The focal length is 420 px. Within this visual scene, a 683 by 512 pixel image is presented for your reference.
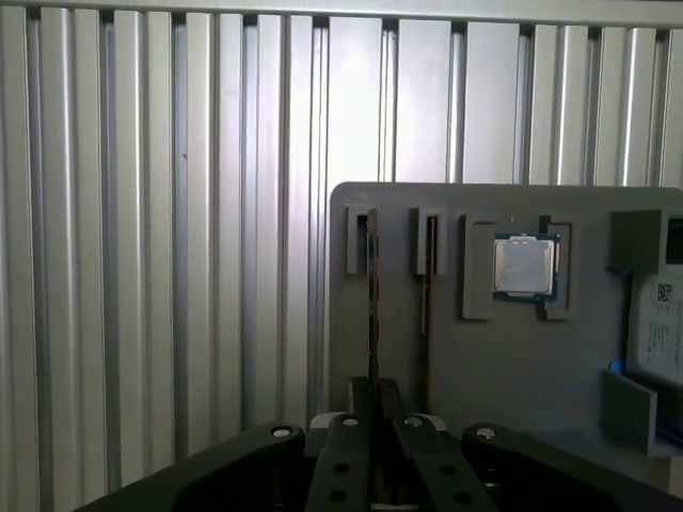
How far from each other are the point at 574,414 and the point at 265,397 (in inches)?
7.14

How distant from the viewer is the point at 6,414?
0.243 m

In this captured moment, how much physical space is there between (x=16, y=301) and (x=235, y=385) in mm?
134

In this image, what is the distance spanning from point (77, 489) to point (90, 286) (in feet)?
0.399

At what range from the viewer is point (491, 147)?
24.0 cm

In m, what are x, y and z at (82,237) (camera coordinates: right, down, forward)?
(-0.148, -0.013, 0.238)

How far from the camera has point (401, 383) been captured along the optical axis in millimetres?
240

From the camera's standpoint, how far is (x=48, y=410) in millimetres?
244

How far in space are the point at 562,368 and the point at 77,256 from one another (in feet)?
0.941

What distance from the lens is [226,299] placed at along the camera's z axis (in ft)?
0.794

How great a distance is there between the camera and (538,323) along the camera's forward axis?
0.241m

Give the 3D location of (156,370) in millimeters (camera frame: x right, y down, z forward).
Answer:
(-108, 64, 243)

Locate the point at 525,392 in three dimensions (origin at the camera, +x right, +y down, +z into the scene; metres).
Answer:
(0.106, 0.076, 0.243)

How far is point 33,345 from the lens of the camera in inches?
9.47

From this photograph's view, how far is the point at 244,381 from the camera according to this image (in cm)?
24.6

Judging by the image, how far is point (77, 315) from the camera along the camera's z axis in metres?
0.241

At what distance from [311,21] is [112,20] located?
11.2cm

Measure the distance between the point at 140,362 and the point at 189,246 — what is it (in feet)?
0.240
